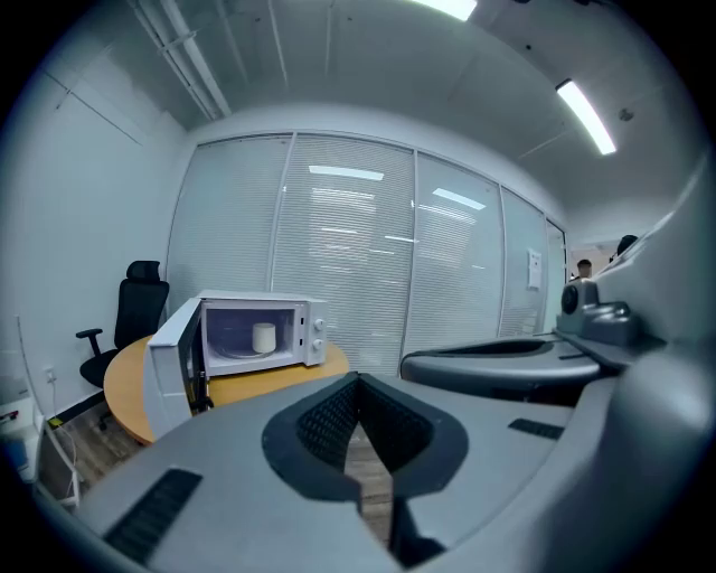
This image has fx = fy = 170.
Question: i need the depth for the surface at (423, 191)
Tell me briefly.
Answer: The camera is separated from the surface at (423, 191) by 1.332 m.

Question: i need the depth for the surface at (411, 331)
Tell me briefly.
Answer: The camera is separated from the surface at (411, 331) by 1.361 m.

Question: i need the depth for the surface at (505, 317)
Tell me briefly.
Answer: The camera is separated from the surface at (505, 317) by 1.544 m.

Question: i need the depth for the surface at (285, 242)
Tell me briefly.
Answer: The camera is separated from the surface at (285, 242) by 1.200 m.

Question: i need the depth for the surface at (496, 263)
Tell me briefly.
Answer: The camera is separated from the surface at (496, 263) by 1.486 m.

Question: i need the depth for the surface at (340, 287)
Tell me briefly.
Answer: The camera is separated from the surface at (340, 287) by 1.269 m.

